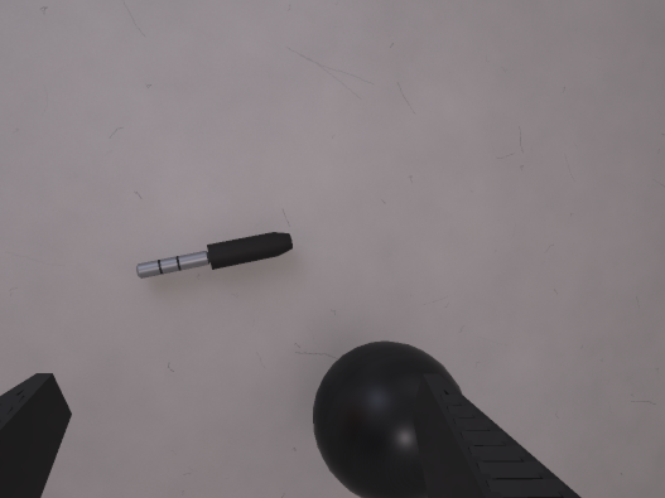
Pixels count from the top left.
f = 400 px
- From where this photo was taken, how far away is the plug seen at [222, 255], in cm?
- Around 16.9 cm.
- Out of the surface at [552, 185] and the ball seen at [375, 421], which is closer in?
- That's the ball seen at [375, 421].
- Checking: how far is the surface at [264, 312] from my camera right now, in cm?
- Somewhere near 18.8 cm.
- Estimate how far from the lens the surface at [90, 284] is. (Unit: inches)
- Around 6.4 in.
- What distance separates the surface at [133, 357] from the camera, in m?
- It's about 0.172 m away.
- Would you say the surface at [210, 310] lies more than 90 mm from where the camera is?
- yes
